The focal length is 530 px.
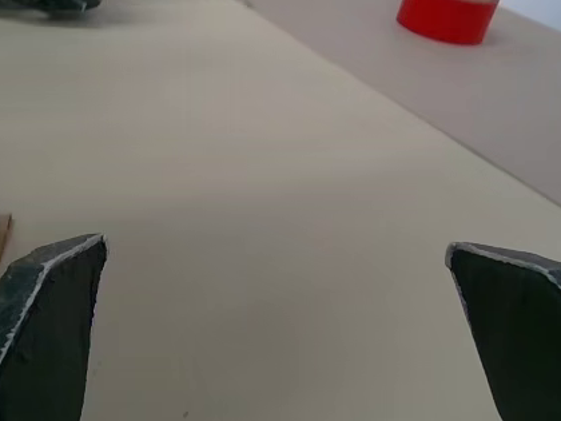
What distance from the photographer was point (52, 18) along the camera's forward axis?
0.402m

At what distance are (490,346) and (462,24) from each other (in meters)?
0.515

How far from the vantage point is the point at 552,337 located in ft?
0.247

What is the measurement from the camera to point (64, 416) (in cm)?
7.6

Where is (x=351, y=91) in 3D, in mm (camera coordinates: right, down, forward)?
(54, -90, 401)

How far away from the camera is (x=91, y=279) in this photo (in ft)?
0.311

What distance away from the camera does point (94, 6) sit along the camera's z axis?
403 mm

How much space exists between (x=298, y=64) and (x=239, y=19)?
99 mm

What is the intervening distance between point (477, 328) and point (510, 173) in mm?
273

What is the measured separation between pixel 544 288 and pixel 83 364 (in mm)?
73

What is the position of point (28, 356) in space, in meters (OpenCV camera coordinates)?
(-0.032, 0.018, 0.065)

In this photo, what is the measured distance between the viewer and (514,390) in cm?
8.4

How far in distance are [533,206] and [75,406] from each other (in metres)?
0.294

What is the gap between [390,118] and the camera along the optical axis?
0.375 meters

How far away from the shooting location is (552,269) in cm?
7.8

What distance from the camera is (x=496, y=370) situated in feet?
0.296

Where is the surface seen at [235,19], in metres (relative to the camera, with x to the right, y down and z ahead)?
(-0.041, -0.177, 0.481)
